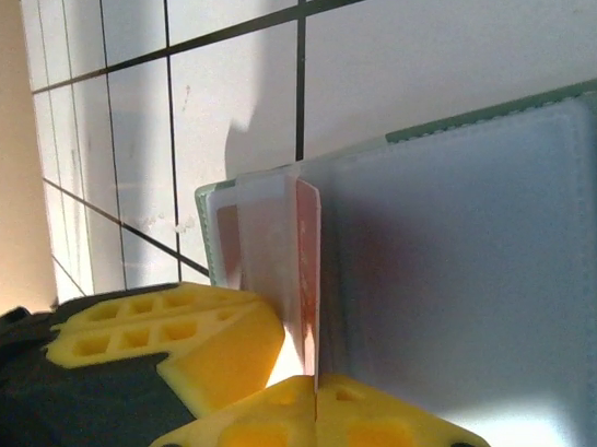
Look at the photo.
the blue-grey leaf near (x=469, y=279) in-plane gripper correction: Right by 3.3cm; up by 2.4cm
fingertip plane to the blue-grey leaf near (x=469, y=279): 1.1cm
